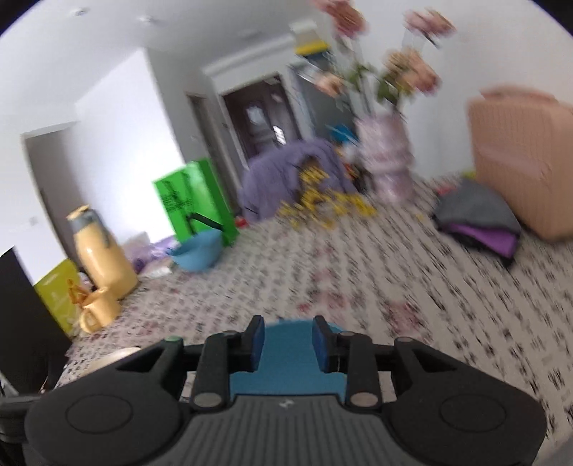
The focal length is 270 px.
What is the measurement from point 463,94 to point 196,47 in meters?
3.740

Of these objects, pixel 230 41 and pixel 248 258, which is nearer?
pixel 248 258

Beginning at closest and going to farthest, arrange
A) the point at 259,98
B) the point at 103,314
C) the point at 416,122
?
the point at 103,314 → the point at 416,122 → the point at 259,98

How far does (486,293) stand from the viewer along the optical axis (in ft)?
0.953

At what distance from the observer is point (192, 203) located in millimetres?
741

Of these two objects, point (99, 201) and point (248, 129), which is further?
point (248, 129)

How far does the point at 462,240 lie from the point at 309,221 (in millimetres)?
431

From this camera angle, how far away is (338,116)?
2829 millimetres

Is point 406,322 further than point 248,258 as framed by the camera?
No

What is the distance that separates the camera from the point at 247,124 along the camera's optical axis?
4.572 m

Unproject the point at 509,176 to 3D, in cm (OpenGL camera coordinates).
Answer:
(42.4, 15.8, -35.7)

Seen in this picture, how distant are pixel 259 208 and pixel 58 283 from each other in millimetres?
1038

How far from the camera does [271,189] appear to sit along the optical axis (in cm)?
134.9

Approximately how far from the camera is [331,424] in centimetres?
4.8

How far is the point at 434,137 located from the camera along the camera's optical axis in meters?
0.966

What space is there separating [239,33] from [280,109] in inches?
71.38

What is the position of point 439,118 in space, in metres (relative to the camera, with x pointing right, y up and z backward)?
(0.615, 0.570, -0.835)

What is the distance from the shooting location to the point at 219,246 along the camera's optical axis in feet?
2.260

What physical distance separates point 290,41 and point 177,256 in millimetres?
4683

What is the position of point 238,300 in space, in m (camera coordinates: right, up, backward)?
(-0.093, -0.078, -0.502)

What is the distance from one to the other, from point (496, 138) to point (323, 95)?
2.907 meters

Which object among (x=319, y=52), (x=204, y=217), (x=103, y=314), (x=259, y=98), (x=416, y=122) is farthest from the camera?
(x=259, y=98)

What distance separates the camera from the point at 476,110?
0.393 meters
